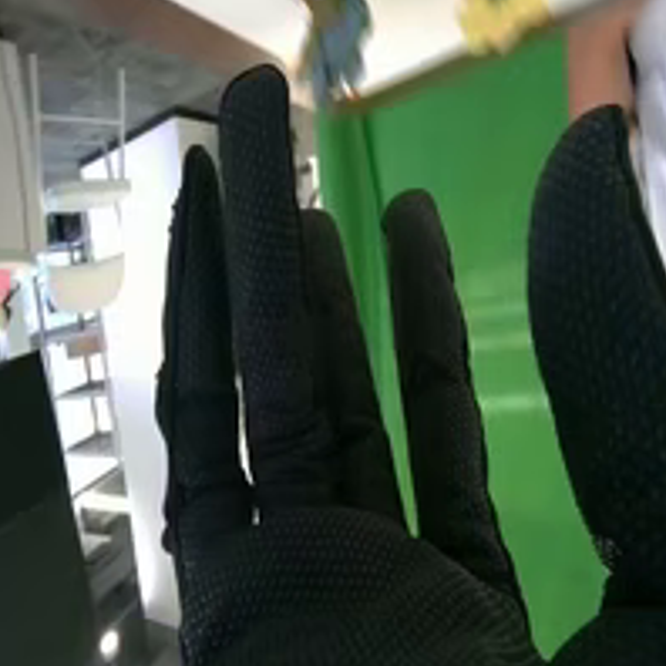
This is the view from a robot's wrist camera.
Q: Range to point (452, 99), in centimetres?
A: 110.7 cm
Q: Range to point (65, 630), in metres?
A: 0.720 m
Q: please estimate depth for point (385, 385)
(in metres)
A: 1.346 m
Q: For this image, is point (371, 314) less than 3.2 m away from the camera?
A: yes
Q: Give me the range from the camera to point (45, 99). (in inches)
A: 91.7 in
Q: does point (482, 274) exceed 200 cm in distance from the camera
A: no
